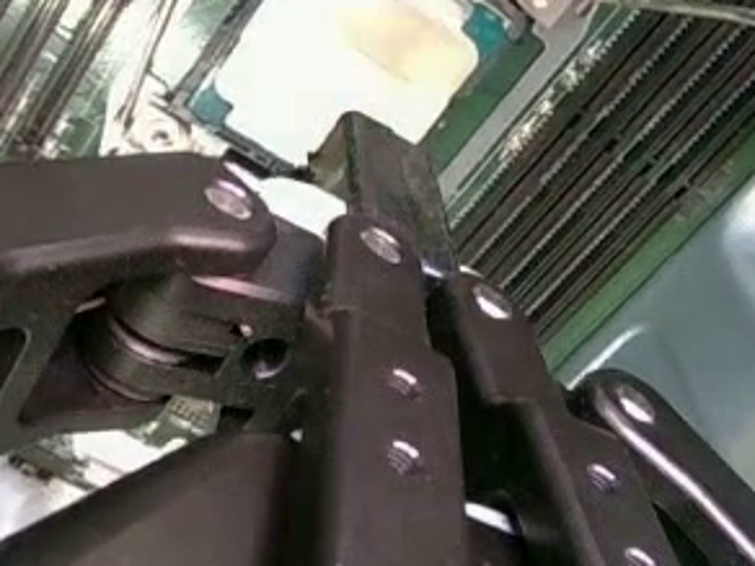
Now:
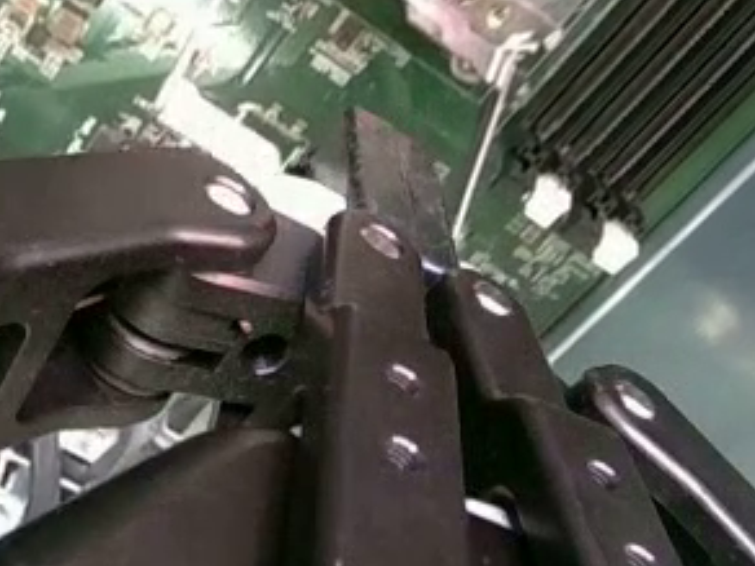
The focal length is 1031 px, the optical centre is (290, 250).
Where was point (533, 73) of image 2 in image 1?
hidden
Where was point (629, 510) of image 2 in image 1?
on the gripper
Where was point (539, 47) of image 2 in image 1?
hidden
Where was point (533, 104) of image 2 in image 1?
hidden
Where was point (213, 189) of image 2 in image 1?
on the gripper
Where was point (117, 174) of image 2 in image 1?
on the gripper
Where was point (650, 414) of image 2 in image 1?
on the gripper
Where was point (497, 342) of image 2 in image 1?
on the gripper
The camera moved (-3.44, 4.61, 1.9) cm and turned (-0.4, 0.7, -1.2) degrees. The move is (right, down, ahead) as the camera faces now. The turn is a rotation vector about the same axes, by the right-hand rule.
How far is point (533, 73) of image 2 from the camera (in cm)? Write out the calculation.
Match in image 1: hidden, so can't triangulate
Depth ≈ 22.6 cm
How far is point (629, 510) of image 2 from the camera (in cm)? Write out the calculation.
Match in image 1: it moves with the camera, so can't triangulate
Depth ≈ 9.2 cm
